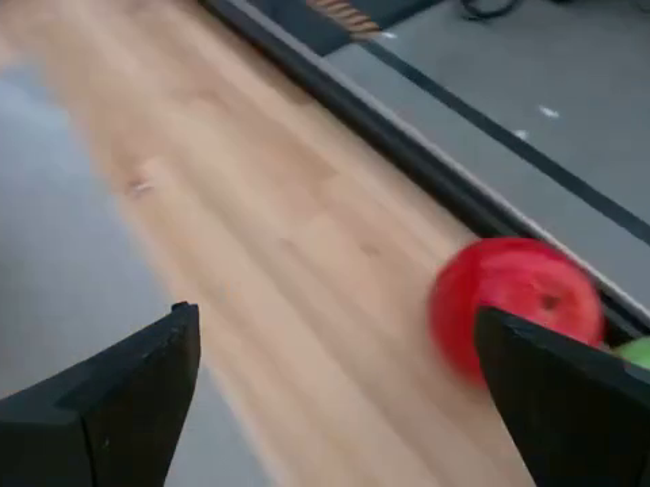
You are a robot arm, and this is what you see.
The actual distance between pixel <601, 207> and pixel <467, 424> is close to 144 centimetres.
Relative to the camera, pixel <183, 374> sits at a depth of 9 centimetres.
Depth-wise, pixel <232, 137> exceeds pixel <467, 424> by 11 centimetres.
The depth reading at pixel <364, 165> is 35 centimetres.
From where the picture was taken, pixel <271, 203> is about 32 centimetres away.
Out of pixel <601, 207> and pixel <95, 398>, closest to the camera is pixel <95, 398>.
